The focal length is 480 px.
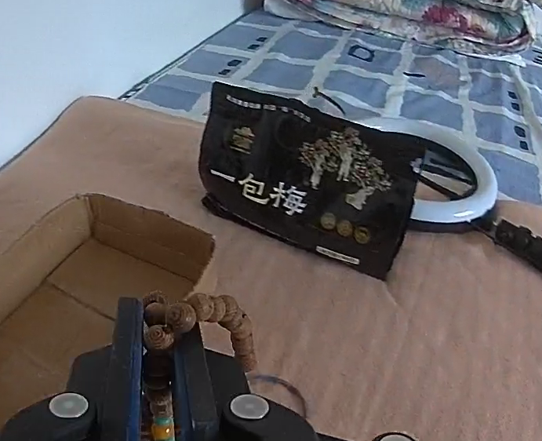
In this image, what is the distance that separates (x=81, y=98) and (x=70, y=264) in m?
0.350

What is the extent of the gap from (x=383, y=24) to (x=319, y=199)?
79.4 centimetres

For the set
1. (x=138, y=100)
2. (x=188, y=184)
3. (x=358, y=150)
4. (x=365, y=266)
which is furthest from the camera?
(x=138, y=100)

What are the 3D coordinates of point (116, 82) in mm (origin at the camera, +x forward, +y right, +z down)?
(804, -269, -246)

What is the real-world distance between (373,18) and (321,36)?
0.509 feet

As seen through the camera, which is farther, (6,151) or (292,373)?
(6,151)

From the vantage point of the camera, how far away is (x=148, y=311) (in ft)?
0.381

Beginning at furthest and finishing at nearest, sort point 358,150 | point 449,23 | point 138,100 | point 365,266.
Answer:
point 449,23 → point 138,100 → point 365,266 → point 358,150

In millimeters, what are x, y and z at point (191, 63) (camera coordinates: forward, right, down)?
(933, -153, -318)

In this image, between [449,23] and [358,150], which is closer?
[358,150]

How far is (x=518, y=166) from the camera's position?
71.3 centimetres

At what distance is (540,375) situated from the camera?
41.3 centimetres

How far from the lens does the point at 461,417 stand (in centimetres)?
37.9

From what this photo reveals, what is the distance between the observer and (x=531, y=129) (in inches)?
32.18

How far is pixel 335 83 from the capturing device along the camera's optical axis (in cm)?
87.1

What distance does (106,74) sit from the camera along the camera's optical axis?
2.522 feet

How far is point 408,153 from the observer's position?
1.439ft

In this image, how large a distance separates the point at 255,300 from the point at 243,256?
60 mm

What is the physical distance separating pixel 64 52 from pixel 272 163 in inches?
15.68

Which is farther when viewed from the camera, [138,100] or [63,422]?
[138,100]

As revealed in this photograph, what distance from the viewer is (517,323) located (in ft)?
1.516

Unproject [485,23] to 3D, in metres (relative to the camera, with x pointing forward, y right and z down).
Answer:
(1.020, 0.546, -0.445)

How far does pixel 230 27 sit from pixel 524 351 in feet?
3.180
